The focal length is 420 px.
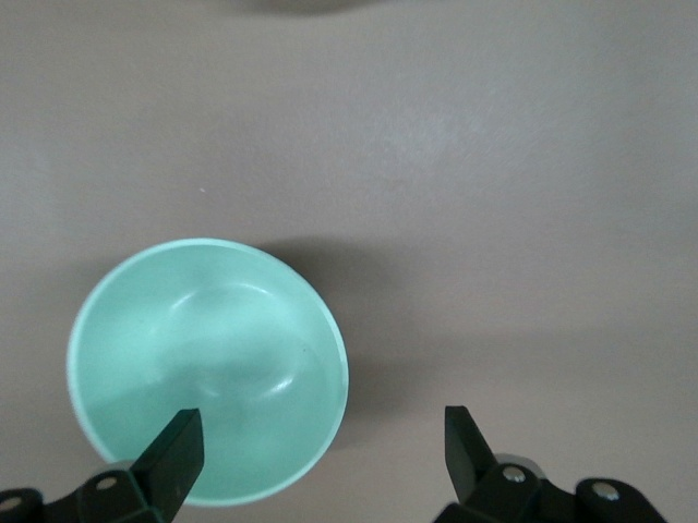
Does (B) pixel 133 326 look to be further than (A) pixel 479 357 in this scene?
No

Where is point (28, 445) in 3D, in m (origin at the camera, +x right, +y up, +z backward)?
(-0.198, -0.111, -0.256)

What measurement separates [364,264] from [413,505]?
15.4cm

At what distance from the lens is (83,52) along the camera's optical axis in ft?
0.75

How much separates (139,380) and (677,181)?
324 millimetres

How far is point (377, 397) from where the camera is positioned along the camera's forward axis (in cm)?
25.5

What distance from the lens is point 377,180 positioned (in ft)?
0.78

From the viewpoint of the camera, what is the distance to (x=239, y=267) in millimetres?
231

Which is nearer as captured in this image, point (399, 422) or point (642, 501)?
point (642, 501)

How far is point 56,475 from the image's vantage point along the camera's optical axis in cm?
25.8

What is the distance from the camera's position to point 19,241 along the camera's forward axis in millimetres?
241

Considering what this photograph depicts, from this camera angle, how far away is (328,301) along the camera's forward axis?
9.79 inches

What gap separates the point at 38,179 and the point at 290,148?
0.473 ft

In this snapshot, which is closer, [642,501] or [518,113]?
[642,501]

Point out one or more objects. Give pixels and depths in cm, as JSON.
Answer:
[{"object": "green bowl", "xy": [206, 364], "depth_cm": 24.8}]

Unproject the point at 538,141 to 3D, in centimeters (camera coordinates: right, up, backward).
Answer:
(10.4, 6.8, -23.5)

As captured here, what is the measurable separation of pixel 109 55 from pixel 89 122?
0.04 m

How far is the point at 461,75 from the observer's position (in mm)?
230
